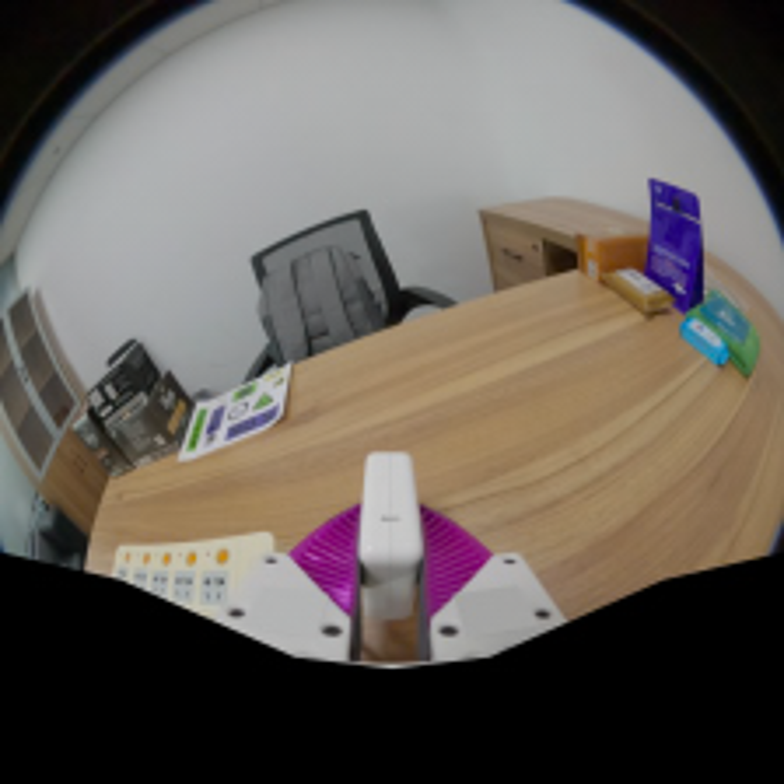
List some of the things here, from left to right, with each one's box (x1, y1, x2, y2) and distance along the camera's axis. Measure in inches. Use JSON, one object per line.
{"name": "black box", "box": [105, 371, 192, 466], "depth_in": 13.5}
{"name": "white printed sheet", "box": [178, 364, 290, 462], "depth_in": 15.7}
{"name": "black office chair", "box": [245, 210, 455, 382], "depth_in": 30.4}
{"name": "gray backpack", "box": [262, 245, 385, 364], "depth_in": 30.4}
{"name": "wooden drawer cabinet", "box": [480, 200, 648, 290], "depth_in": 30.2}
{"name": "orange cardboard box", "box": [578, 234, 648, 280], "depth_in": 14.2}

